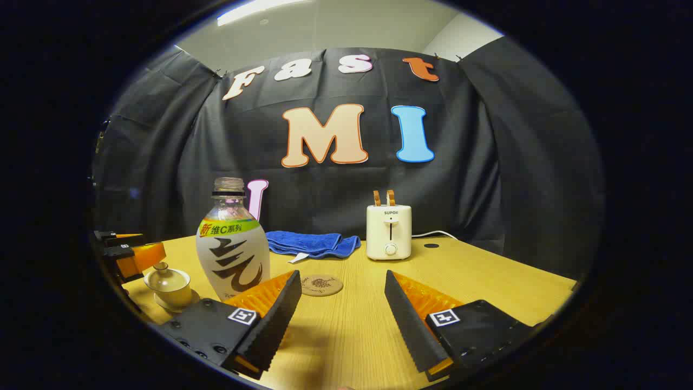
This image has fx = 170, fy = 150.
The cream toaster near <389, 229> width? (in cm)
It measures about 10 cm.

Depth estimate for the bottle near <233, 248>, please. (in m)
Approximately 0.09 m.

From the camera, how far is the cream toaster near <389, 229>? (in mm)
It's 347 mm away.

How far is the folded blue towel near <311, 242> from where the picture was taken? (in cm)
I'd estimate 48 cm.

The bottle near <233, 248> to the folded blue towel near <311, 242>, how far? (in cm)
Close to 40 cm.

